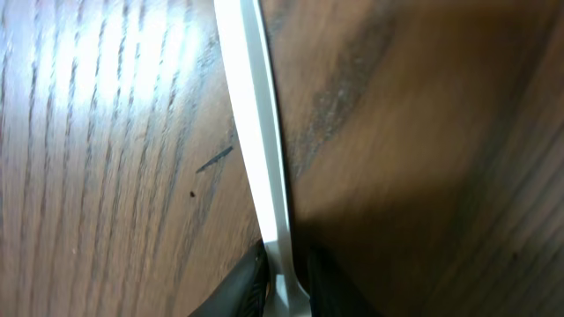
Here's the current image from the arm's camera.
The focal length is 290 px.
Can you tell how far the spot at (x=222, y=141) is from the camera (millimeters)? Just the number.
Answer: 83
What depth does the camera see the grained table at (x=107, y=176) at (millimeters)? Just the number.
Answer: 88
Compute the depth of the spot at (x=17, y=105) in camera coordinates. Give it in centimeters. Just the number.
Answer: 8.1
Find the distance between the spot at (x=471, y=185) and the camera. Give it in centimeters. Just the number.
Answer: 8.8
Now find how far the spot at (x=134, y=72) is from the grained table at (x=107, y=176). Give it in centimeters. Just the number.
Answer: 3.4
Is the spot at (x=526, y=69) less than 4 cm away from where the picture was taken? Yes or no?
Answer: No.
